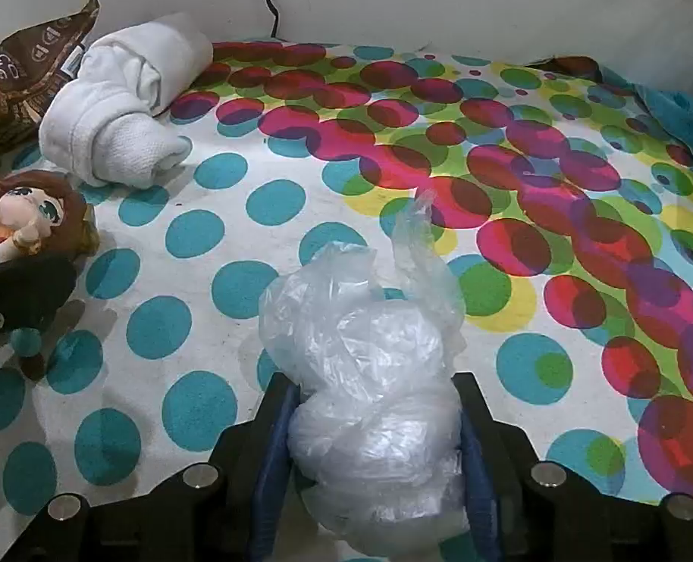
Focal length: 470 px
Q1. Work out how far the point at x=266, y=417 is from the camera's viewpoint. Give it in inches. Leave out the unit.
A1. 3.8

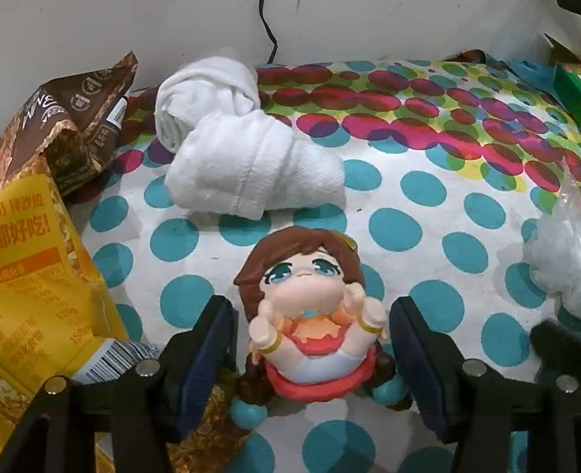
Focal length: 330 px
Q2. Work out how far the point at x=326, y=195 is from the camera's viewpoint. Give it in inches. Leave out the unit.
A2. 5.7

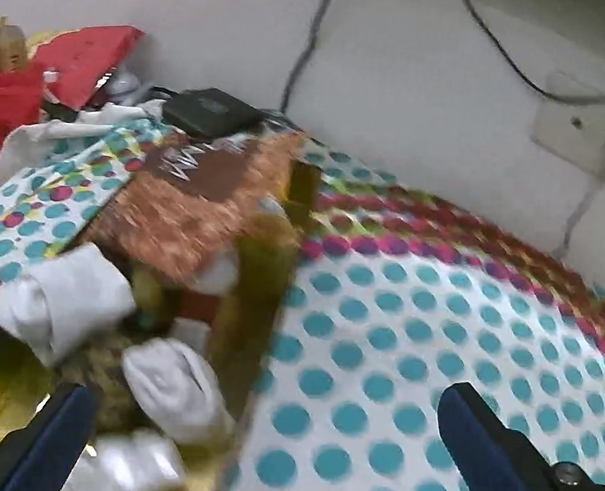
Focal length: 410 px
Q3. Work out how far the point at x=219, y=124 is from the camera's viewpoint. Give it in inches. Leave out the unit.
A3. 19.7

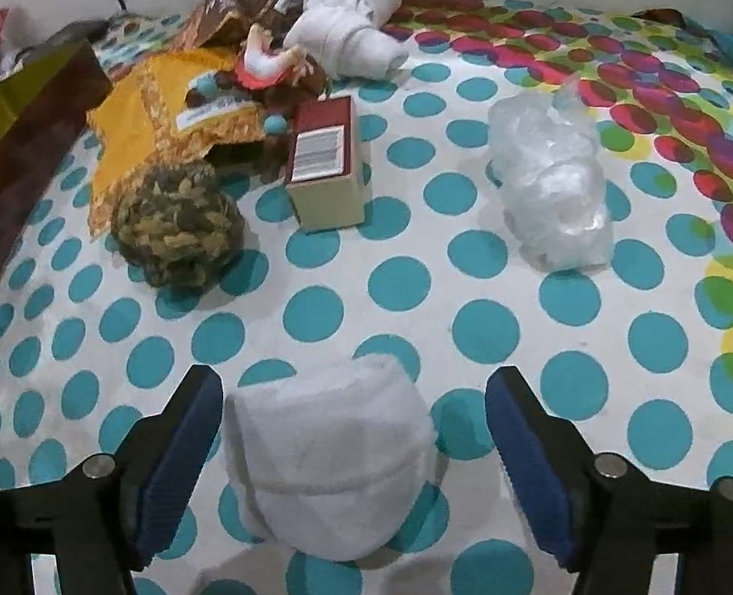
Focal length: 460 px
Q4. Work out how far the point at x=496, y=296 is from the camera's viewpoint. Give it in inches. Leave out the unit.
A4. 6.6

